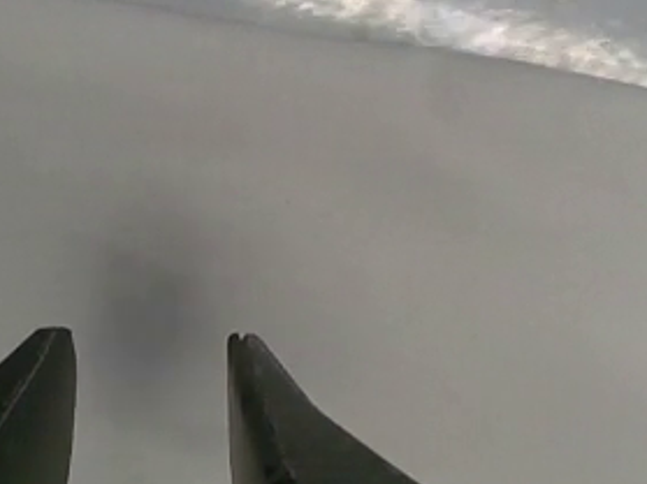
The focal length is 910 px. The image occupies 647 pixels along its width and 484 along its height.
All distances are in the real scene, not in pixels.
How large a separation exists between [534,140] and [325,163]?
0.131 feet

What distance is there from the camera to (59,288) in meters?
0.168

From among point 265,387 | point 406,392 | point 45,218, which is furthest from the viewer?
point 406,392

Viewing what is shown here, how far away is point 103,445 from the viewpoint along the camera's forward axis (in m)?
0.178

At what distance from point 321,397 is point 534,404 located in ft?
0.143

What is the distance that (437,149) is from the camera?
0.570ft

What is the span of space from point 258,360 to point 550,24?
3.45 inches

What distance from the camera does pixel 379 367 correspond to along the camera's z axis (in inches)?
7.22

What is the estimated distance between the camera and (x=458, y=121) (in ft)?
0.568

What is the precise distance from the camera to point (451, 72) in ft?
0.559

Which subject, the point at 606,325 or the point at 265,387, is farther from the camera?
the point at 606,325

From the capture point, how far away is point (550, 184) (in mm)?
180

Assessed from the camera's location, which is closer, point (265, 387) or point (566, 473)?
point (265, 387)

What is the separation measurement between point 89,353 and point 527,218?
8.9 cm

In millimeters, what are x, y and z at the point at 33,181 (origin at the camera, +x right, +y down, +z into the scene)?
(-54, -11, 162)

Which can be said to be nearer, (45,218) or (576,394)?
(45,218)

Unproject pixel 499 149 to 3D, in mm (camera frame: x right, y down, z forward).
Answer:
(33, -18, 176)

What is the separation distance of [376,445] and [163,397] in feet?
0.146

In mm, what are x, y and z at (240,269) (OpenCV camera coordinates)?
(-16, 5, 173)

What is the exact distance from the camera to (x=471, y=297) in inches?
7.20

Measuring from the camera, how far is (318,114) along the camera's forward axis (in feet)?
0.552

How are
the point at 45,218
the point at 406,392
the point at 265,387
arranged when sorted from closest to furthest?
the point at 265,387, the point at 45,218, the point at 406,392
